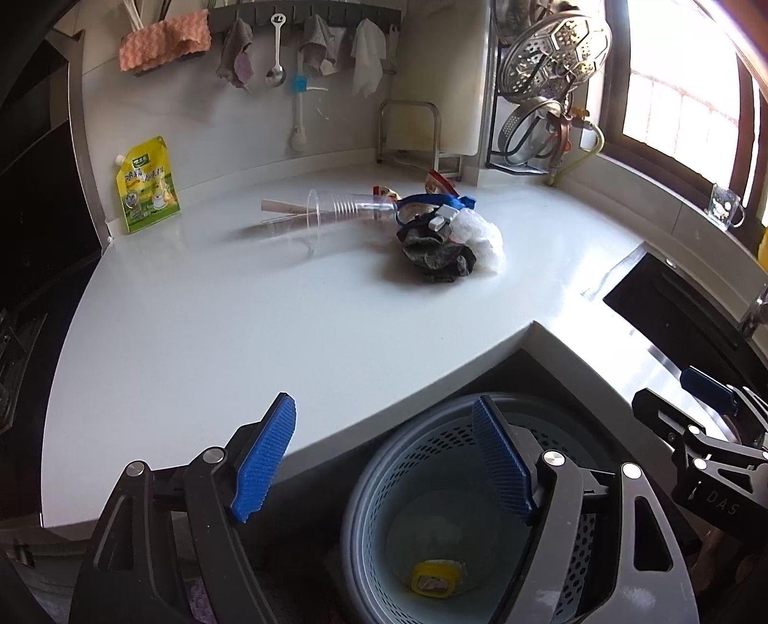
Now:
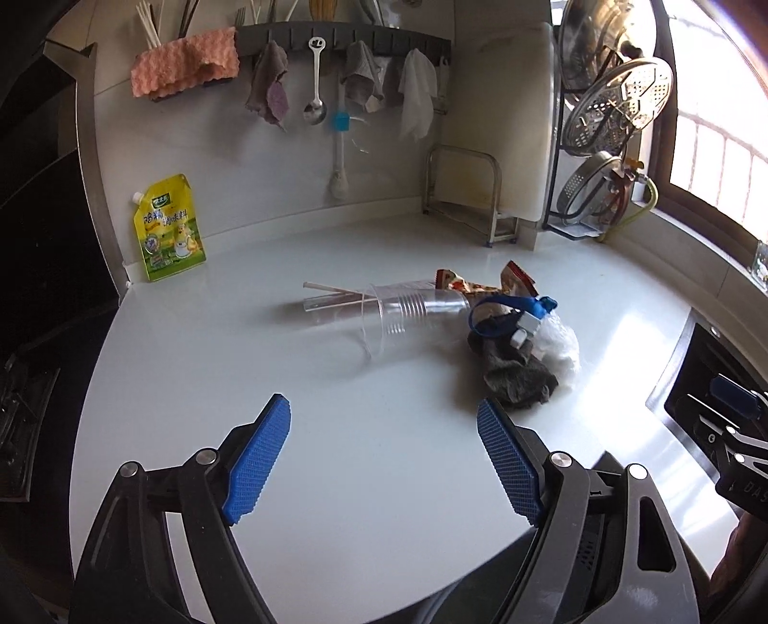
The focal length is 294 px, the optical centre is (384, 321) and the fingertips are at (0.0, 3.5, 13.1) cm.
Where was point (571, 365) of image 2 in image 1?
[489, 246]
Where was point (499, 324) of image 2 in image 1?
[422, 217]
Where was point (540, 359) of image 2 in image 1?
[460, 243]
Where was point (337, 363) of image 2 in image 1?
[284, 257]
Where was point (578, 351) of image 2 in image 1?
[501, 241]
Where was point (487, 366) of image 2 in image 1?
[407, 241]
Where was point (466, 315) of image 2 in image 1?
[394, 213]
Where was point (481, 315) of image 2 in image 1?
[408, 215]
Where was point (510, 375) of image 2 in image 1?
[429, 251]
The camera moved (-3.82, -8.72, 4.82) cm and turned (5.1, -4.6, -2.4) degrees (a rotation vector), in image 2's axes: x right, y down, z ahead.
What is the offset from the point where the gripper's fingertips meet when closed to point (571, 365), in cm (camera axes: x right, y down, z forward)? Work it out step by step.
Same point in image 1: (489, 246)
Lens distortion: too large to triangulate
Estimated depth ≈ 23.1 cm
Right of the camera ≈ 17.4 cm
Down from the camera ≈ 4.1 cm
From the fingertips = (right, down, depth) − fingertips = (17.4, 4.1, 23.1) − (0.0, 3.5, 13.1) = (17.4, 0.6, 10.0) cm
Between the fingers? no
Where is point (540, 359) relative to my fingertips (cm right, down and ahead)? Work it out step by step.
Same point in image 1: (460, 243)
Lens distortion: too large to triangulate
Estimated depth ≈ 24.1 cm
Right of the camera ≈ 14.4 cm
Down from the camera ≈ 3.5 cm
From the fingertips = (right, down, depth) − fingertips = (14.4, 3.5, 24.1) − (0.0, 3.5, 13.1) = (14.4, 0.0, 11.0) cm
Between the fingers? no
